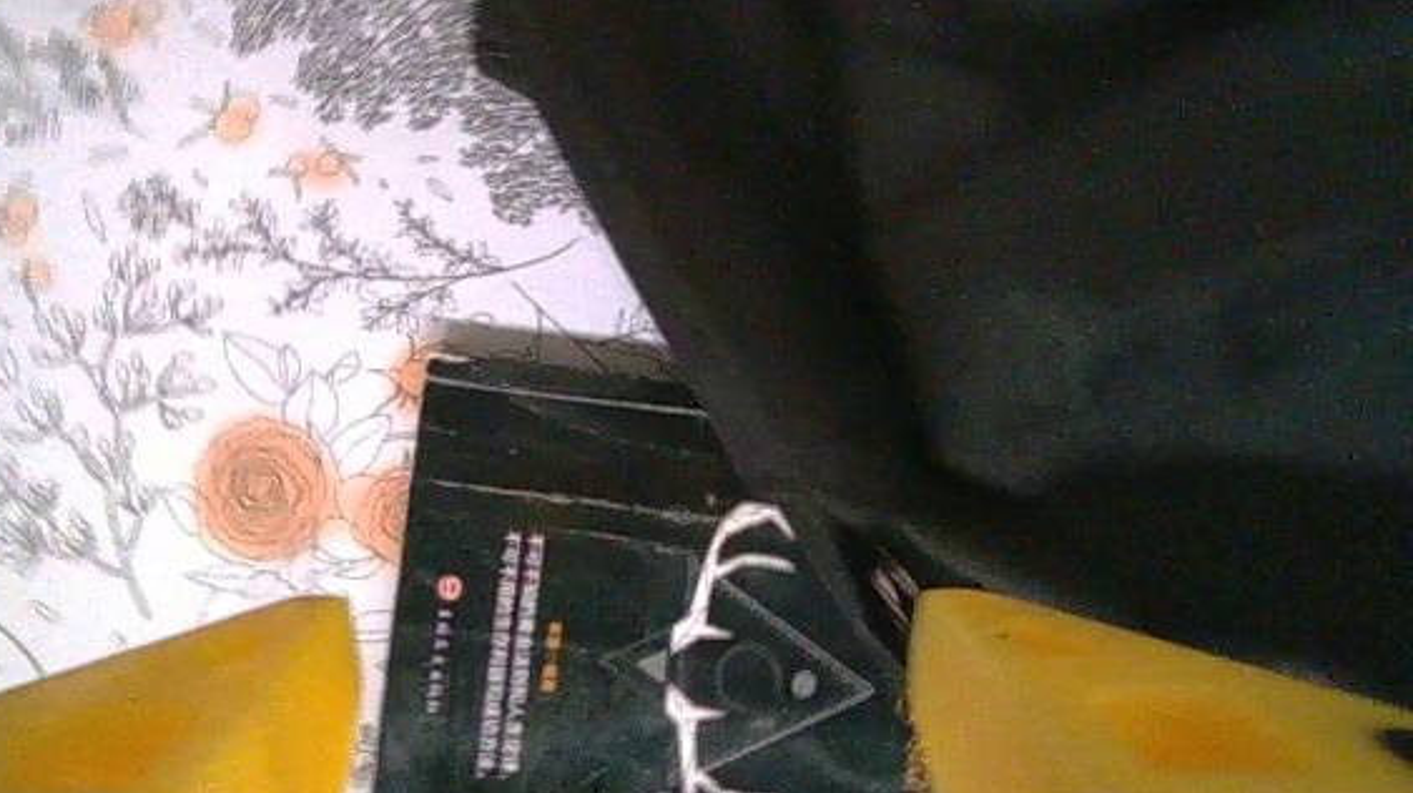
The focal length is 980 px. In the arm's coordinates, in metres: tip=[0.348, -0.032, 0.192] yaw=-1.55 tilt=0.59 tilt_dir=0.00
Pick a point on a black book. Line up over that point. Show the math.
Black book: pixel (560, 543)
Where the gripper would land: (624, 500)
Offset right in the picture ≈ -0.016 m
Offset up in the picture ≈ -0.011 m
Picture right, in the arm's axes = (cos(yaw), sin(yaw)) = (cos(-1.55), sin(-1.55)) = (0.021, -1.000)
Picture up, in the arm's axes = (-sin(yaw), cos(yaw)) = (1.000, 0.021)
Move = offset right × picture right + offset up × picture up = -0.016 × (0.021, -1.000) + (-0.011) × (1.000, 0.021) = (-0.011, 0.016) m
Target = tip + move = (0.348, -0.032) + (-0.011, 0.016) = (0.337, -0.016) m
Distance to move = √((-0.011)² + 0.016²) = 0.019 m
Lined up already (within 0.02 m)? 0.019 < 0.02, so yes
